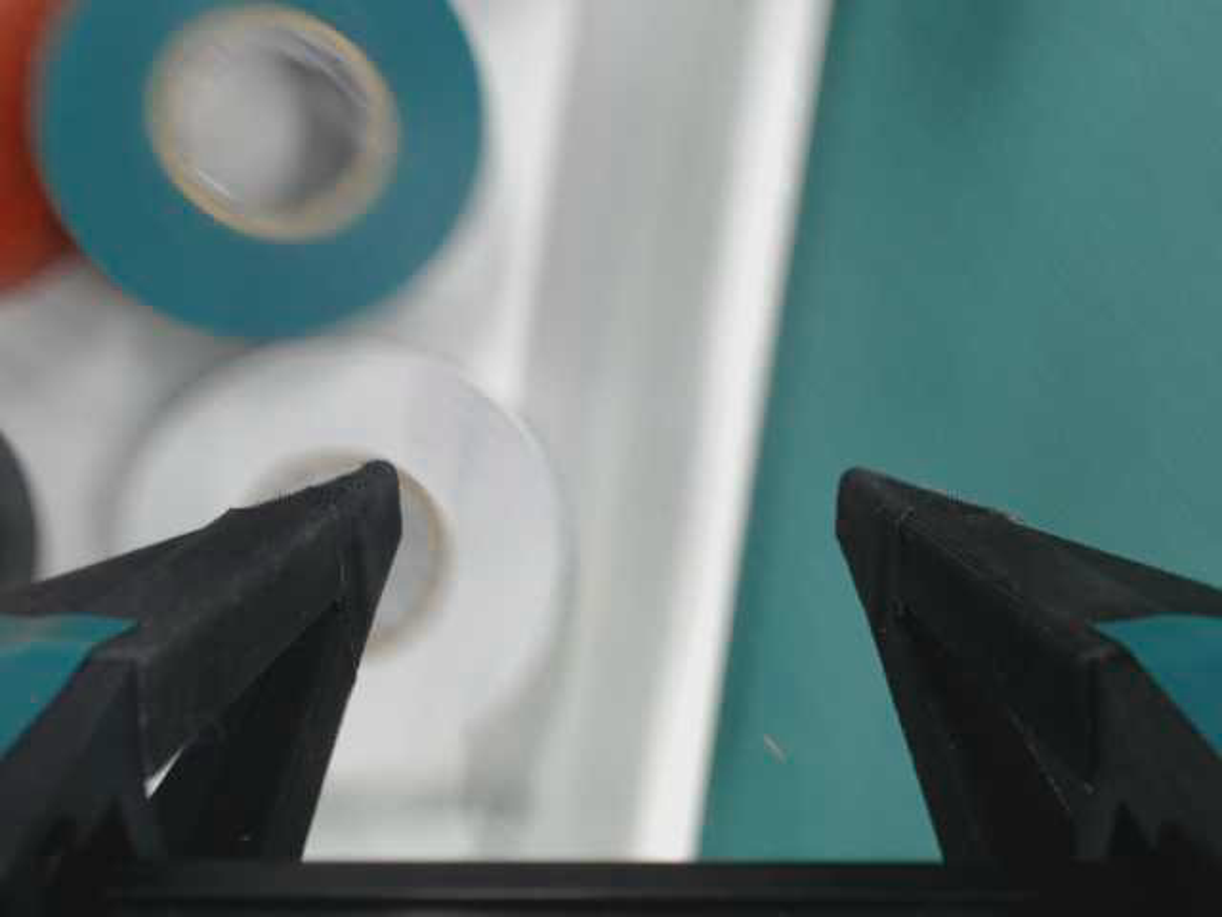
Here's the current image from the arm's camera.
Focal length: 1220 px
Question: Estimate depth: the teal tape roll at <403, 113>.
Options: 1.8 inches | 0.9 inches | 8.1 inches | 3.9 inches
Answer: 8.1 inches

